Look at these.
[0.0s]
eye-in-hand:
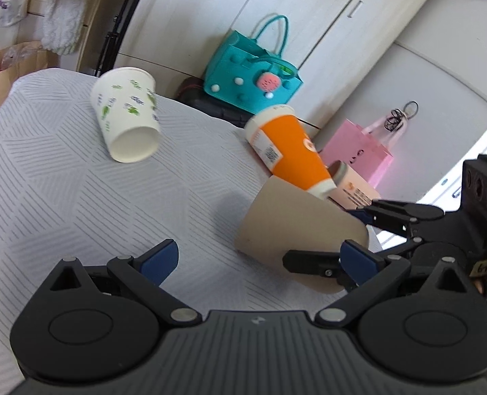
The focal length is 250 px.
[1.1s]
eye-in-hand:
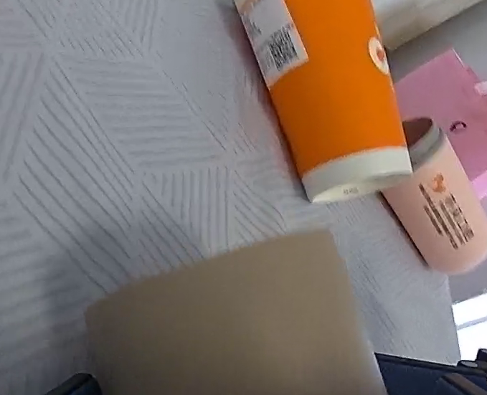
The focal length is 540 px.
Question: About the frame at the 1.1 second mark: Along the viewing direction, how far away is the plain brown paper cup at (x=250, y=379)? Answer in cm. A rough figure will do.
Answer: about 11 cm

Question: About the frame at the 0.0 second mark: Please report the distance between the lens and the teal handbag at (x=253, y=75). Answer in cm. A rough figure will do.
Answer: about 72 cm

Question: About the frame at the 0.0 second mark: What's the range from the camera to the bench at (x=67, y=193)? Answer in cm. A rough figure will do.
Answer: about 17 cm

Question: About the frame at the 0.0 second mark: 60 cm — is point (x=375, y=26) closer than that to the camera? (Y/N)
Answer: N

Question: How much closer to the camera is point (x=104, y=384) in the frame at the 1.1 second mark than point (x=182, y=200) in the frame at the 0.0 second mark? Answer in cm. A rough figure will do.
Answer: 10 cm

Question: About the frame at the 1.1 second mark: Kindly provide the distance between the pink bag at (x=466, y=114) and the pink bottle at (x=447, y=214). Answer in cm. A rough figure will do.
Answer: about 67 cm

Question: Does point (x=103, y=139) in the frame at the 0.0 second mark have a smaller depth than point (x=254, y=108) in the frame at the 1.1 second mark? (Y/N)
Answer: Y

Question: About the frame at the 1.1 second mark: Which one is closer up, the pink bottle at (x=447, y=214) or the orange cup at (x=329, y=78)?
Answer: the orange cup

